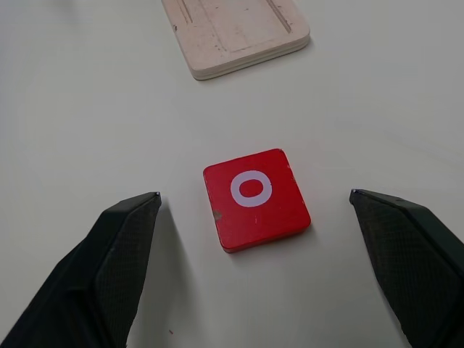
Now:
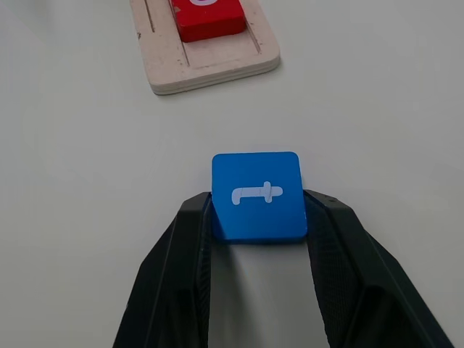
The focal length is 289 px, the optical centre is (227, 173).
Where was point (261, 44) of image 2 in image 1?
[291, 24]
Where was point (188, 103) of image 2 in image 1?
[227, 84]
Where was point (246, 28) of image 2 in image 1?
[274, 11]
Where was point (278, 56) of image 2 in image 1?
[307, 35]
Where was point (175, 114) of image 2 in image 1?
[217, 95]
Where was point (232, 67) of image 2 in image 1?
[266, 48]
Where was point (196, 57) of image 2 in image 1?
[232, 41]
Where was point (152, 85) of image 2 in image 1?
[193, 71]
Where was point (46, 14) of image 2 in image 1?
[89, 18]
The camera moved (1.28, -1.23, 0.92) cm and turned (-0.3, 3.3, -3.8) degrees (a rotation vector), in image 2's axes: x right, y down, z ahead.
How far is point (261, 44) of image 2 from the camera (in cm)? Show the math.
In image 1: (291, 24)
Lens distortion: small
With the camera's turn undone = (291, 24) rotated by (0.3, -3.3, 3.8) degrees = (284, 28)
Shift in x = 284 - 261 = 23 px
Pixels from centre = 284 - 227 = 57 px
Depth = (focal length · move right - pixels from centre · move ahead) / shift = (289 · 1.28 - 57 · 0.92) / 23 = (369.92 - 52.44) / 23 = 317.48 / 23 = 13.8 cm
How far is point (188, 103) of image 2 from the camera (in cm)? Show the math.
In image 1: (227, 84)
Lens distortion: small
With the camera's turn undone = (227, 84) rotated by (0.3, -3.3, 3.8) degrees = (216, 82)
Shift in x = 216 - 188 = 28 px
Pixels from centre = 216 - 227 = -11 px
Depth = (focal length · move right - pixels from centre · move ahead) / shift = (289 · 1.28 - (-11) · 0.92) / 28 = (369.92 - (-10.12)) / 28 = 380.04 / 28 = 13.6 cm
